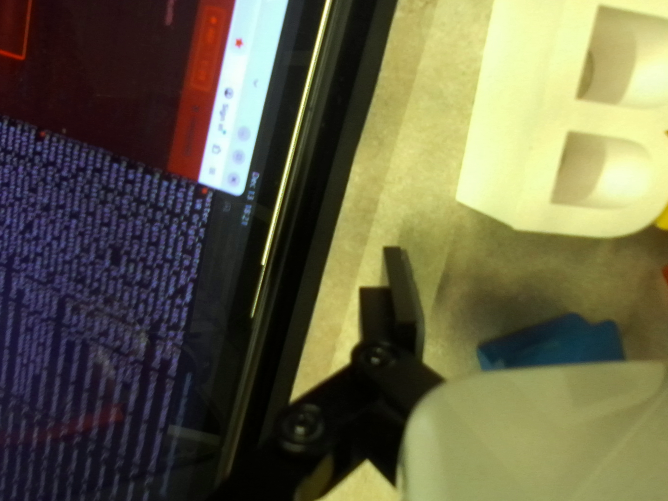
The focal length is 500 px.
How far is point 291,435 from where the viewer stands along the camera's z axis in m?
0.094

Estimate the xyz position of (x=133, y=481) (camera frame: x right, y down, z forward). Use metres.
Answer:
(-0.070, 0.080, 0.174)

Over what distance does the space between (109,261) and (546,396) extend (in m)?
0.139

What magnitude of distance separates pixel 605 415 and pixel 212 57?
5.07 inches

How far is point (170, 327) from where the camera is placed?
160mm

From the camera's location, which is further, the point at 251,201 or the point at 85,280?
the point at 85,280

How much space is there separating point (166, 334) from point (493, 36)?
0.138m

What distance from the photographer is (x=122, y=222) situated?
0.526 feet

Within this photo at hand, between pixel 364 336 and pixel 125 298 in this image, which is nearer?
pixel 364 336

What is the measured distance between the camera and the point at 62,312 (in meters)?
0.175

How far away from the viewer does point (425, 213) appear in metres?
0.170

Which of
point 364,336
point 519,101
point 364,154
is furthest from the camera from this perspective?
point 364,154

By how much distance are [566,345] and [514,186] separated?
64 mm

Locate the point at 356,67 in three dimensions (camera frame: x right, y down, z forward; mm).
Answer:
(7, -55, 151)

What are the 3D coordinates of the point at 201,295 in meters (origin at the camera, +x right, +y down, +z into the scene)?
(-0.041, 0.014, 0.154)

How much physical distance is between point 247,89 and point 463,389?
0.101 m

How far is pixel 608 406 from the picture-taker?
0.074 metres

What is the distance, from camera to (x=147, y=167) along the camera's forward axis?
15.4 cm

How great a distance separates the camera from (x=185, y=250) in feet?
0.505

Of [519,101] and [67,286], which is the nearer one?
[519,101]

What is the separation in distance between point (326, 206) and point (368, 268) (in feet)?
0.087

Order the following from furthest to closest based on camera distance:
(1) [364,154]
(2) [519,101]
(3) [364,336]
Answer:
(1) [364,154], (2) [519,101], (3) [364,336]

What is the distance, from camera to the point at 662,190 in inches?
5.35
